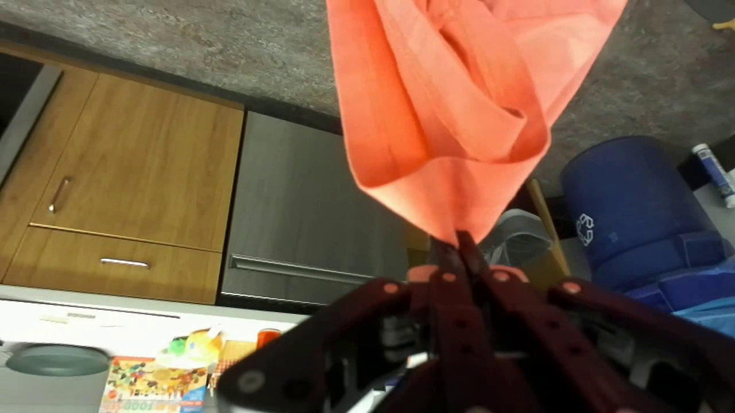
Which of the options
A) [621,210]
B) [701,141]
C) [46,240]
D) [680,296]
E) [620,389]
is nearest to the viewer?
[620,389]

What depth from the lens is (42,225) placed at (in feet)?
3.728

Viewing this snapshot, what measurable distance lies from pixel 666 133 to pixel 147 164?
2.270 meters

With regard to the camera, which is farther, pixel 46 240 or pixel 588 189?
pixel 588 189

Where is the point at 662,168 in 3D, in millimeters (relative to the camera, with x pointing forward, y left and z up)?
(1890, -1315, 174)

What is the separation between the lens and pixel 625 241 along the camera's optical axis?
68.24 inches

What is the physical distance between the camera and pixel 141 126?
147.1 cm

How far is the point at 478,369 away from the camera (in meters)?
0.082

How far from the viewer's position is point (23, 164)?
1.229 m

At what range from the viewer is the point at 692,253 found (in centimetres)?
154.2

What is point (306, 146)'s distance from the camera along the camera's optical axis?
5.665 ft

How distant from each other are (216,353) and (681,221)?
70.23 inches

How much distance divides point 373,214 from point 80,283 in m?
0.948

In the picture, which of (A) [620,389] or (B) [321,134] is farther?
(B) [321,134]

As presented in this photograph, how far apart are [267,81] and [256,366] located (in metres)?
1.801

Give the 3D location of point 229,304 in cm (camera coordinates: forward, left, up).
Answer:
(120.5, 39.9, -28.0)

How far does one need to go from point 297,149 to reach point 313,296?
0.652 m

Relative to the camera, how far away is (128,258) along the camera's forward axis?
3.841 feet

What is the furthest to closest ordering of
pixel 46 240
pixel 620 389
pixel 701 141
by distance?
1. pixel 701 141
2. pixel 46 240
3. pixel 620 389

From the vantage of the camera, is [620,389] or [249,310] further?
[249,310]

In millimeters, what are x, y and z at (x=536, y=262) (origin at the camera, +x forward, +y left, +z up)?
(2088, -827, -274)

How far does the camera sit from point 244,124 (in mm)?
1694

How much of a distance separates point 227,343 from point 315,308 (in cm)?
28.2
